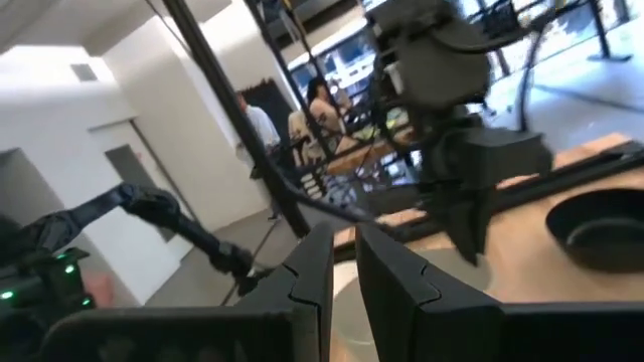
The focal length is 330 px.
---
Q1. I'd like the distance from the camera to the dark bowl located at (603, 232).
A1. Estimated at 0.53 meters.

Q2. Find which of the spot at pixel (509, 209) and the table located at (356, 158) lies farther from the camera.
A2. Farther: the table located at (356, 158)

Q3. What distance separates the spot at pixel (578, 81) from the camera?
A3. Its depth is about 3.69 meters.

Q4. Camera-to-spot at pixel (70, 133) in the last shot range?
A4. About 3.70 meters.

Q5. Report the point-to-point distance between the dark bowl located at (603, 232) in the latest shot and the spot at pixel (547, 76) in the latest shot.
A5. ~4.85 meters

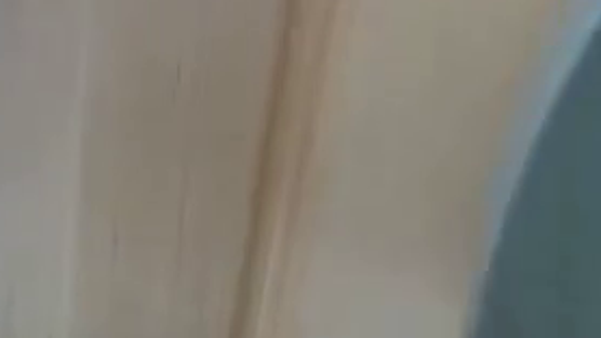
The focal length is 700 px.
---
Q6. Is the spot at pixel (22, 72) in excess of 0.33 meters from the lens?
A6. No

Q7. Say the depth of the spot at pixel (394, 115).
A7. Its depth is about 0.15 meters.

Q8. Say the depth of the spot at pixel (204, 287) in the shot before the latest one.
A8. It's about 3.45 meters away.

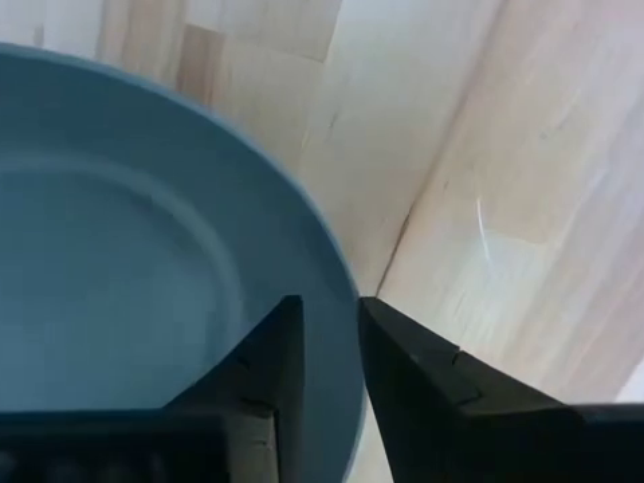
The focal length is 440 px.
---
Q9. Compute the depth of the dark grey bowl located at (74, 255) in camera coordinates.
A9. Close to 0.14 meters.

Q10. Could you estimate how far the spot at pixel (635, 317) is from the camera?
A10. Looks like 0.15 meters.

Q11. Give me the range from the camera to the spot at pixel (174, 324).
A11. Approximately 0.15 meters.

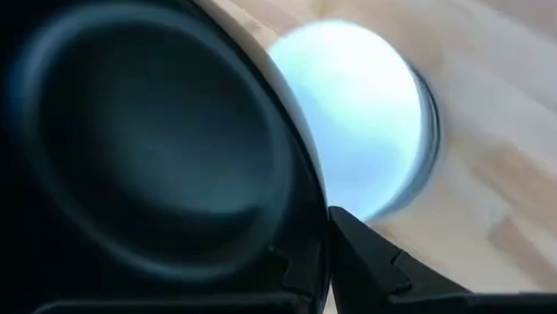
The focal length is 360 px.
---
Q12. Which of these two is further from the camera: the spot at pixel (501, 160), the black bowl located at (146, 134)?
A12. The spot at pixel (501, 160) sits farther back.

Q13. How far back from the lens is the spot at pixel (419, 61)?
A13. About 0.35 meters.

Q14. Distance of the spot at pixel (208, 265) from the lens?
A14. 0.15 meters.

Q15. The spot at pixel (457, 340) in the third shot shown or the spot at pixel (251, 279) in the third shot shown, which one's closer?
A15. Pretty sure it's the spot at pixel (251, 279) in the third shot shown.

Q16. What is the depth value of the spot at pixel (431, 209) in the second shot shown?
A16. I'd say 0.15 meters.

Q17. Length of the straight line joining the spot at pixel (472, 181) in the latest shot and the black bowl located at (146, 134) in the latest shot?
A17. Roughly 0.31 meters in a straight line.

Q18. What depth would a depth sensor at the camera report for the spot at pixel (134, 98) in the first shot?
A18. 4.53 meters from the camera.

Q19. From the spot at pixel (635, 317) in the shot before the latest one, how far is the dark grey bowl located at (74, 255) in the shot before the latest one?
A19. Close to 0.19 meters.

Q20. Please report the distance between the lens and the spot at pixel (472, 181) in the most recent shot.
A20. 0.34 meters.

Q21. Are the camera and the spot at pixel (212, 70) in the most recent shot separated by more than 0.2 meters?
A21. No

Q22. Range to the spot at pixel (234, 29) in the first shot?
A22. 4.49 meters from the camera.

